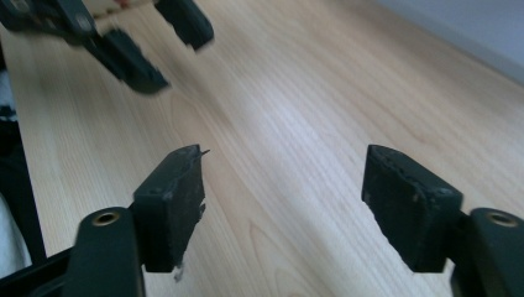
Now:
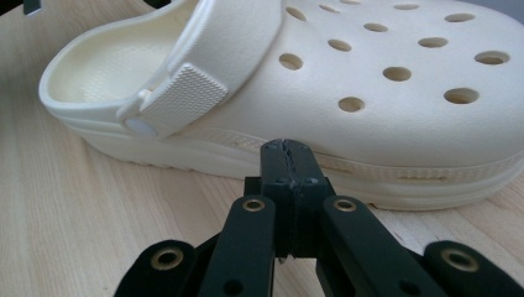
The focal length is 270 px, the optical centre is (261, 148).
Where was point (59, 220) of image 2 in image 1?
[85, 144]
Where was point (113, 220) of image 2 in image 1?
[131, 144]
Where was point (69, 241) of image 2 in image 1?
[95, 159]
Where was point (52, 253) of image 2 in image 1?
[80, 167]
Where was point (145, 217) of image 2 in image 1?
[158, 142]
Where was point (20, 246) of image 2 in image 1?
[52, 162]
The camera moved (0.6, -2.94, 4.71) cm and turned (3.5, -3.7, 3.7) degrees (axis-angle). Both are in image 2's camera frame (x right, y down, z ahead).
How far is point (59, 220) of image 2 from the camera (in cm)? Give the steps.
Match in image 1: (85, 144)
Lens distortion: small
Without the rotation = (85, 144) rotated by (-3.5, 3.7, -3.7) degrees = (109, 171)
Disparity in x = 109 − 59 = 50 px
Pixels from centre = 109 − 261 = -152 px
Depth = (focal length × move right − pixels from centre × move ahead) ÷ disparity = (270 × 0.6 − (-152) × 4.71) ÷ 50 = (162 − (-715.92)) ÷ 50 = 877.92 ÷ 50 = 17.6 cm
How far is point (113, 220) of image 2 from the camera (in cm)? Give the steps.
Match in image 1: (131, 144)
Lens distortion: small
Without the rotation = (131, 144) rotated by (-3.5, 3.7, -3.7) degrees = (152, 168)
Disparity in y = 168 − 220 = -52 px
Pixels from centre = 168 − 148 = 20 px
Depth = (focal length × move down − pixels from centre × move ahead) ÷ disparity = (270 × (-2.94) − 20 × 4.71) ÷ (-52) = (-793.8 − 94.2) ÷ (-52) = -888 ÷ (-52) = 17.1 cm
